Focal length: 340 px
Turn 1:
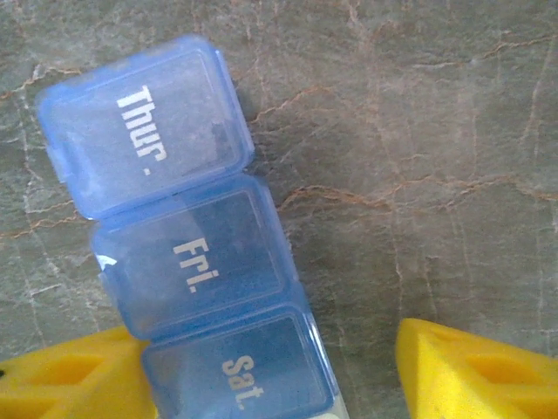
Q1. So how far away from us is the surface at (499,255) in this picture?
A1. 9.3 cm.

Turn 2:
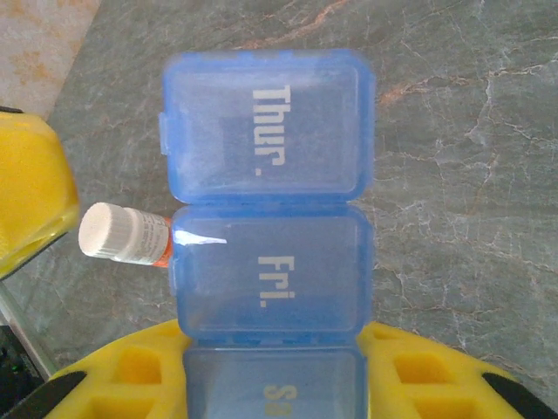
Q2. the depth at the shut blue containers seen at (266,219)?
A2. 6.6 cm.

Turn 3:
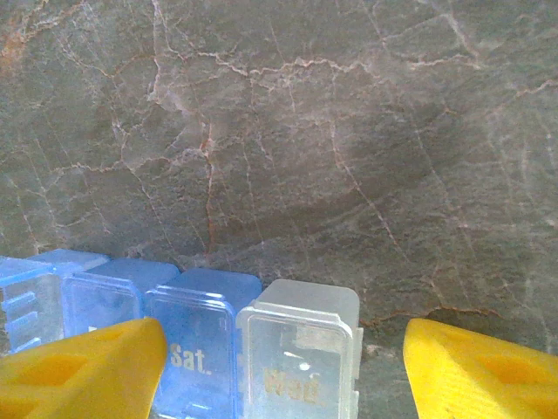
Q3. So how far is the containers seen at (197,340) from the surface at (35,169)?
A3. 9.4 cm.

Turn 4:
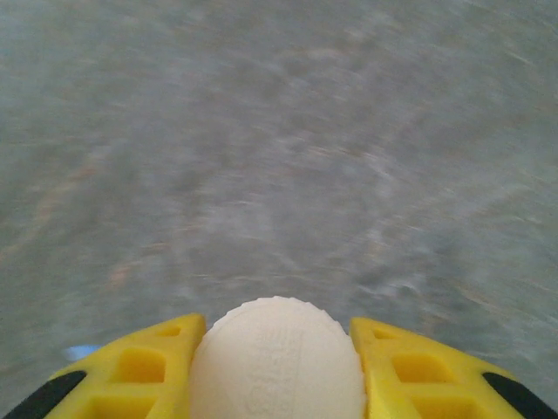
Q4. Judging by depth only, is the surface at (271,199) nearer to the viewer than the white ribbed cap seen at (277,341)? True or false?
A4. False.

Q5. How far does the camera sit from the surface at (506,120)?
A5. 17.3 cm.

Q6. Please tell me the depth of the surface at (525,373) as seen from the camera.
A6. 15.7 cm.

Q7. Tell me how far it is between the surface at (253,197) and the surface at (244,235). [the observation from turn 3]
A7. 1.2 cm.

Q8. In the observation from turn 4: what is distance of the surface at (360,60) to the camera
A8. 20.8 cm.

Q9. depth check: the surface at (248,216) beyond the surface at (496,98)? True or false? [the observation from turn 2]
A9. False.

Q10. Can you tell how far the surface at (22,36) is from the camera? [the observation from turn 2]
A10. 53.7 cm.

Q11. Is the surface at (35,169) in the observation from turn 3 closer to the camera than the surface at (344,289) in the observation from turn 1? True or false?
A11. False.

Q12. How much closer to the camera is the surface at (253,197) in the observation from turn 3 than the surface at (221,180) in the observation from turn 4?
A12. 13.5 cm.

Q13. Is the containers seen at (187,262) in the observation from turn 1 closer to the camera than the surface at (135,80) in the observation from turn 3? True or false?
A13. True.

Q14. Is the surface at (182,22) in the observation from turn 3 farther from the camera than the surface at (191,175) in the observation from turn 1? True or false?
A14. True.

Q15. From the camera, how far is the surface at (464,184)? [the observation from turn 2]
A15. 20.8 cm.

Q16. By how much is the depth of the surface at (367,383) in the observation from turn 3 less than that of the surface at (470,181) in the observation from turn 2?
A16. 10.7 cm.

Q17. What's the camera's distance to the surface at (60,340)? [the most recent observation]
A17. 27.9 cm.

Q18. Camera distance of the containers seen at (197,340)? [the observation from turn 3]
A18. 8.8 cm.

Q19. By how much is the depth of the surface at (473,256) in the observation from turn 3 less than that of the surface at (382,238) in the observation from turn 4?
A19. 10.4 cm.

